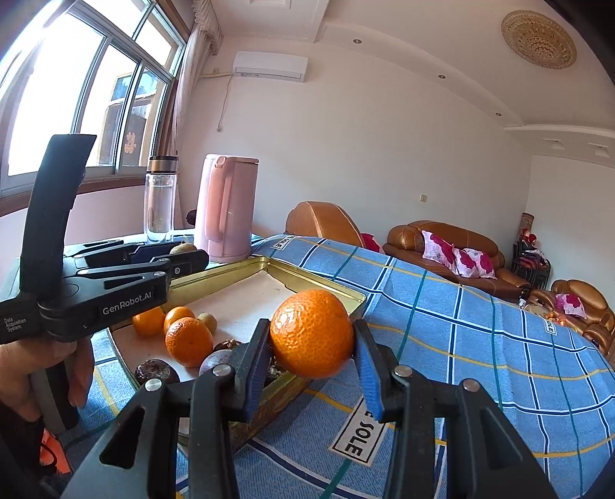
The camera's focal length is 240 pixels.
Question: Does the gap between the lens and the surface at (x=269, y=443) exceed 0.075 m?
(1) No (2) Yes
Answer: (2) Yes

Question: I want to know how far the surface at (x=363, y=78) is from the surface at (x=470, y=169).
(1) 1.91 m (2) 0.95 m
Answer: (1) 1.91 m

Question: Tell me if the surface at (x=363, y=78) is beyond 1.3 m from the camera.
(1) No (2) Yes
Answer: (2) Yes

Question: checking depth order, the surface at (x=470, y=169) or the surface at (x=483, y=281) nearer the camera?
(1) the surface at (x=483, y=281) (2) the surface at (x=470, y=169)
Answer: (1) the surface at (x=483, y=281)

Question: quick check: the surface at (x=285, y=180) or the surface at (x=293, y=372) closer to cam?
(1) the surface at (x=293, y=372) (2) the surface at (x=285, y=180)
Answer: (1) the surface at (x=293, y=372)

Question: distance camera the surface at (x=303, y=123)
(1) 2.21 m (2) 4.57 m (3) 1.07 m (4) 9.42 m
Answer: (1) 2.21 m

